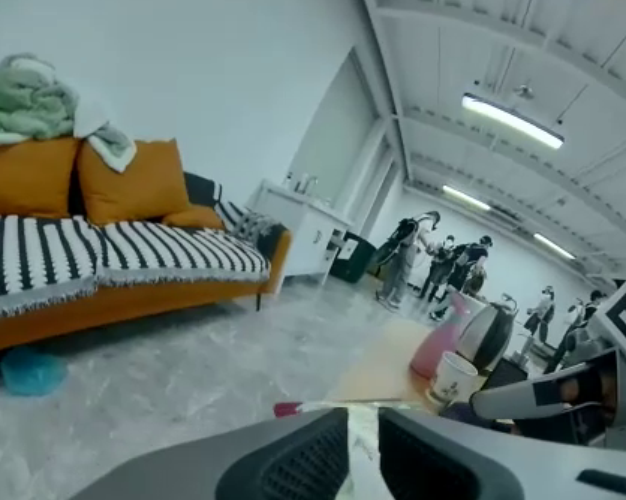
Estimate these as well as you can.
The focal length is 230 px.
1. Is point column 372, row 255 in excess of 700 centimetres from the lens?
no
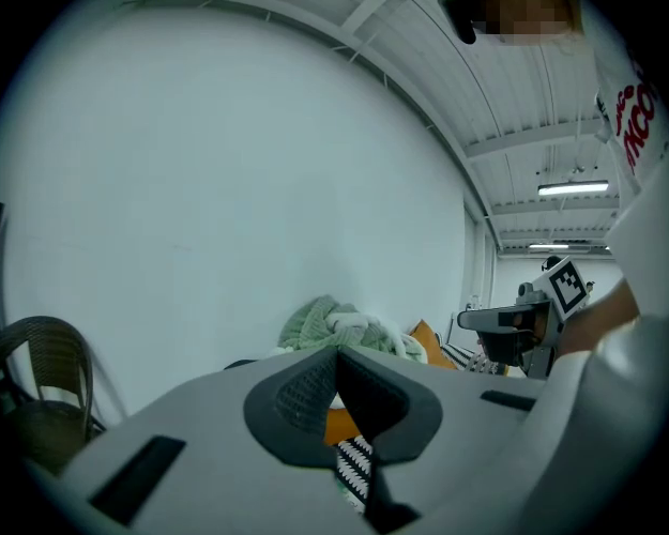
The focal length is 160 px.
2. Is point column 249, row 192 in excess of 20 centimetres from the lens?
yes
